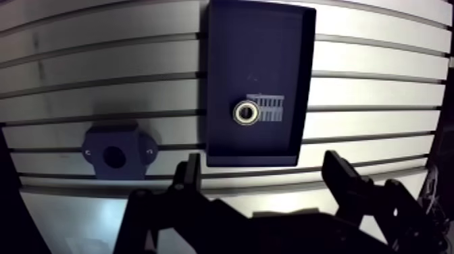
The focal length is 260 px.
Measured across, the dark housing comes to 0.034 m.
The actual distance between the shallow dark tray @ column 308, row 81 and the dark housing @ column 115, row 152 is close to 0.274 m.
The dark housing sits 0.344 m from the camera.
